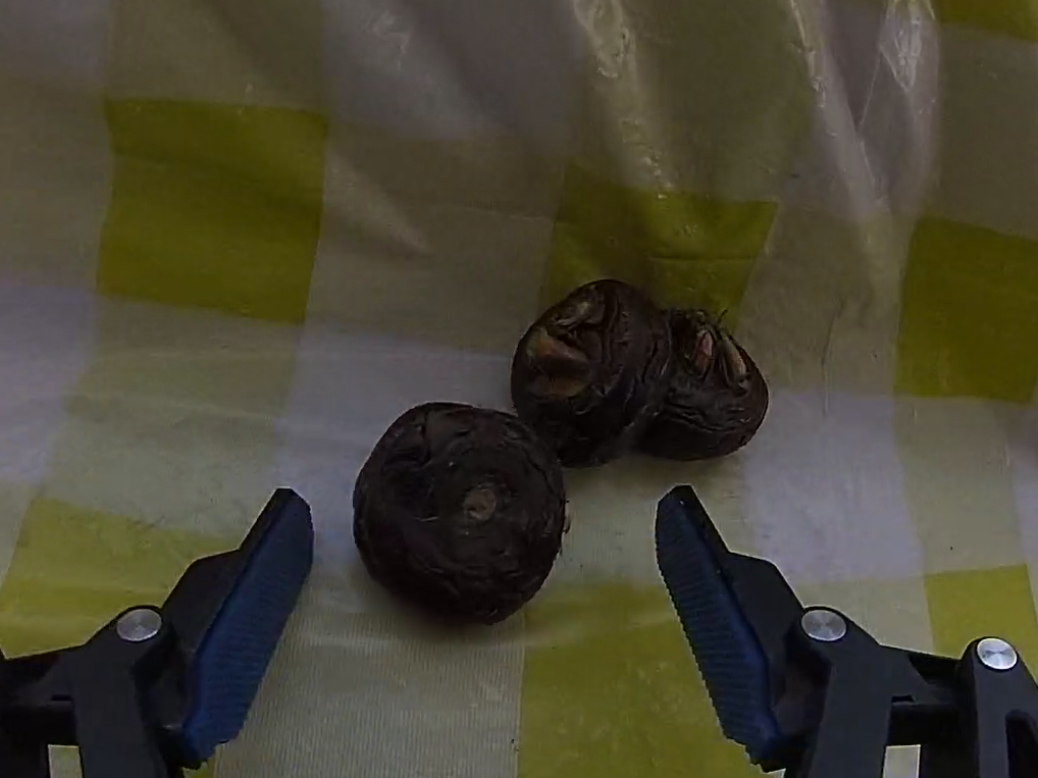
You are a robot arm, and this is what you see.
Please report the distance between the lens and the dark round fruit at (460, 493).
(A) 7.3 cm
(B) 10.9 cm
B

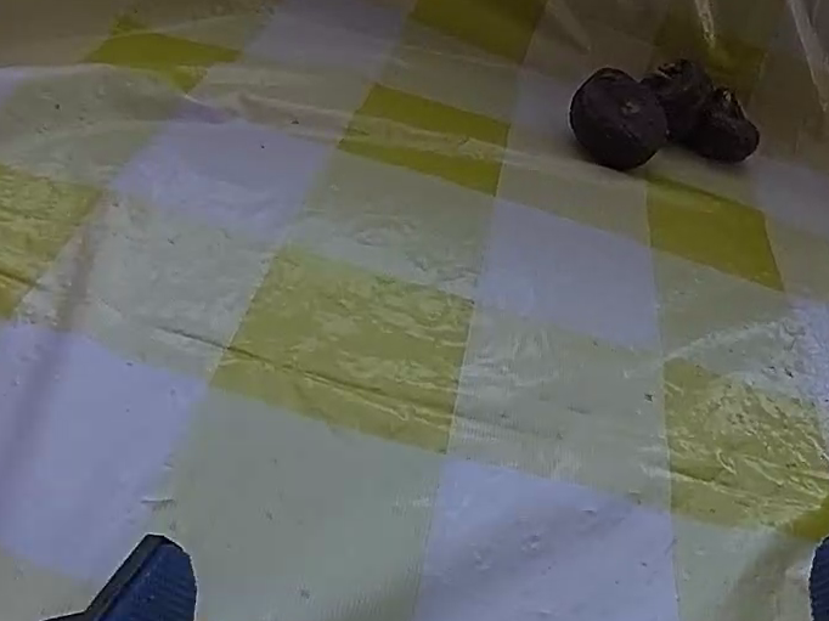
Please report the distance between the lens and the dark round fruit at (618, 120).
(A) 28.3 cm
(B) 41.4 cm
A

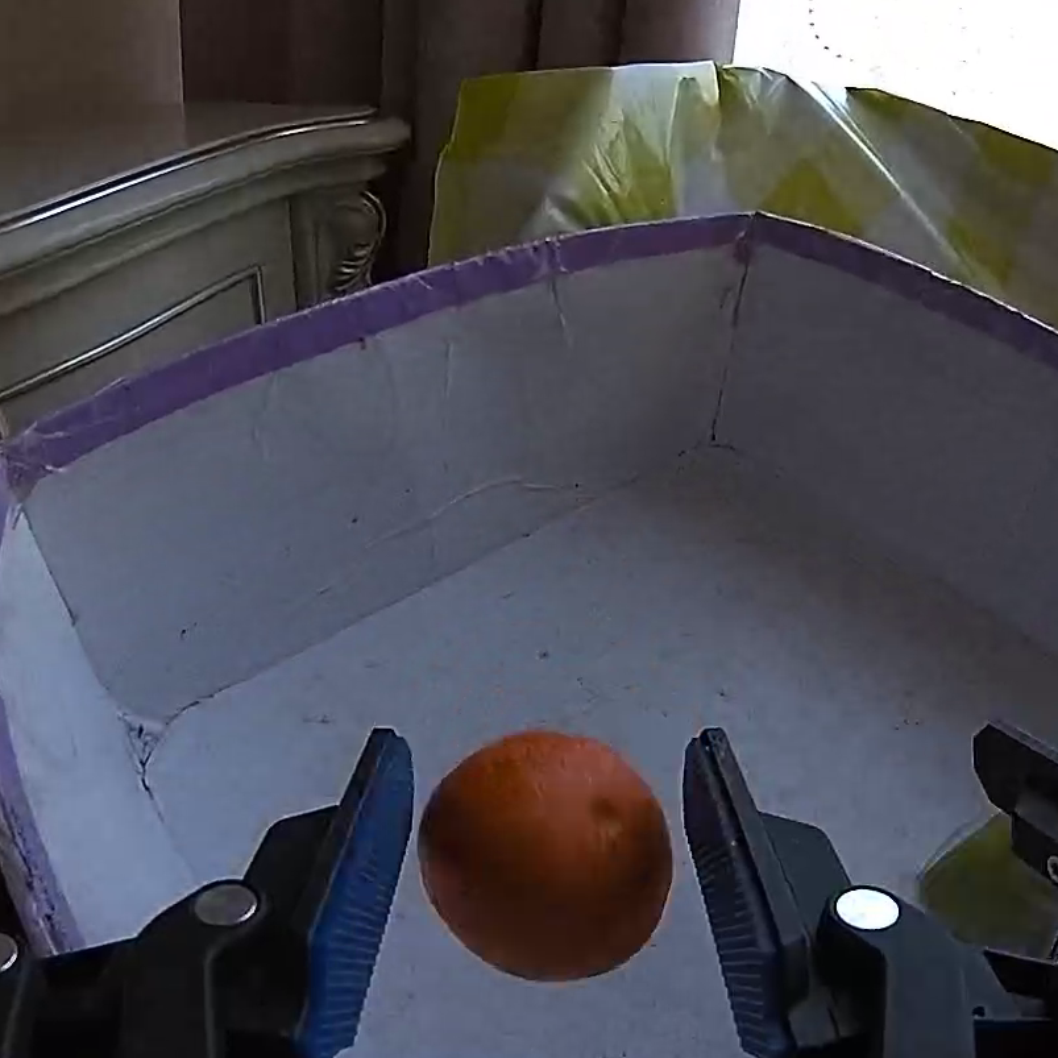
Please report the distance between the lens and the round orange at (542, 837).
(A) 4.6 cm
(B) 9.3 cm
B

